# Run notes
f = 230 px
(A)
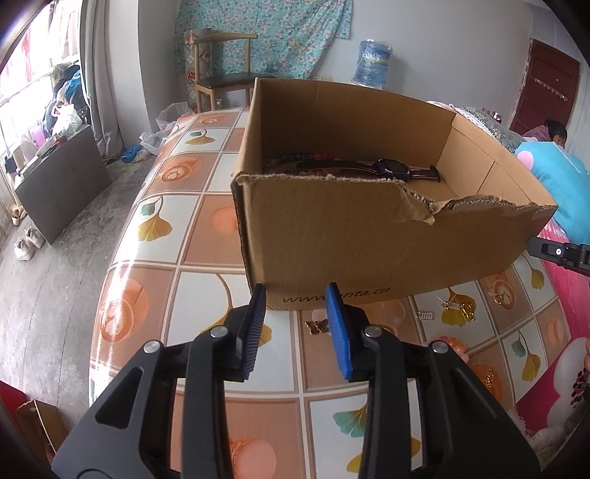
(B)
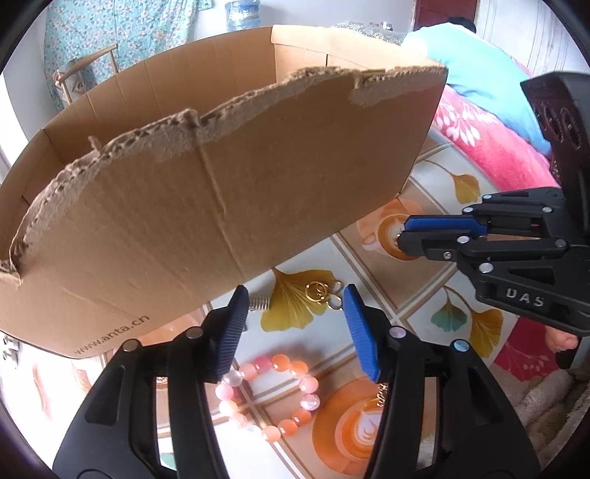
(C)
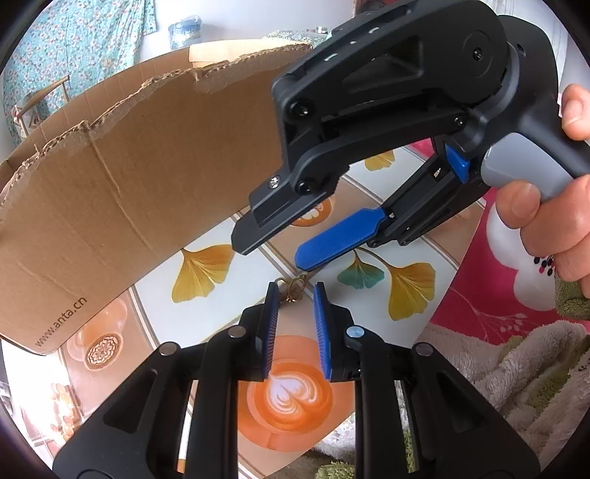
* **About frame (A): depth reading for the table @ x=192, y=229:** 21 centimetres.
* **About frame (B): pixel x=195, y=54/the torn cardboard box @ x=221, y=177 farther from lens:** Pixel x=195, y=54.
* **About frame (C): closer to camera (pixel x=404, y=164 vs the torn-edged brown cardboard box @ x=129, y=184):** The torn-edged brown cardboard box @ x=129, y=184.
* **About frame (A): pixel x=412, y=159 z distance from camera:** 32 centimetres.
